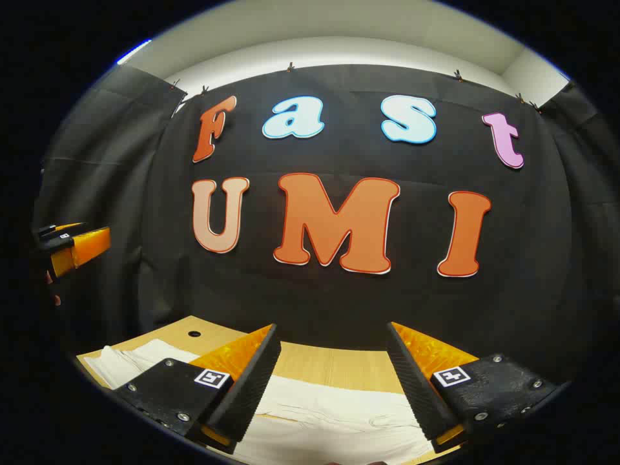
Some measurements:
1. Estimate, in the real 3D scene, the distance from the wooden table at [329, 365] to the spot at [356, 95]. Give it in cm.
108.0 cm.
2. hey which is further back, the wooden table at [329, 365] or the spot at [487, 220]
The wooden table at [329, 365].
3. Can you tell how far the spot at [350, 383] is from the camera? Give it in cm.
45.0 cm.
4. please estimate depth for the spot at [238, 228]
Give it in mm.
722 mm.
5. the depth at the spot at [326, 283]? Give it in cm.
65.5 cm.
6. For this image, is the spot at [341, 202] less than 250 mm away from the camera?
No.
